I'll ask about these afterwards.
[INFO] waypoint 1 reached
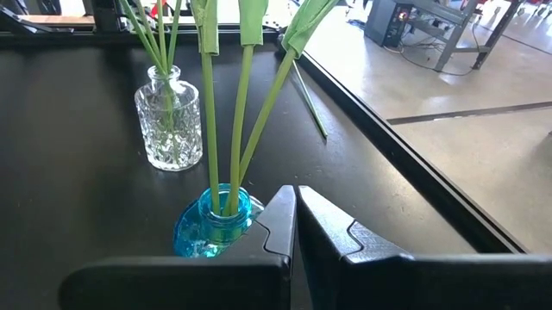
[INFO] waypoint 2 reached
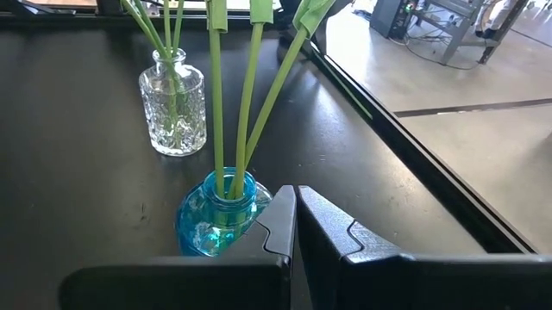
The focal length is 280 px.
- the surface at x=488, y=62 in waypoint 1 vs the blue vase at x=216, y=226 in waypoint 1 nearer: The blue vase at x=216, y=226 in waypoint 1.
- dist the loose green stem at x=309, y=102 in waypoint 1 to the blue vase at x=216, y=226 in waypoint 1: 0.34m.
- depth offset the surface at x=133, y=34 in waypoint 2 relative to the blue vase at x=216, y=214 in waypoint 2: 0.38m.
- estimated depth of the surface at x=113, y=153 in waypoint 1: 0.32m.
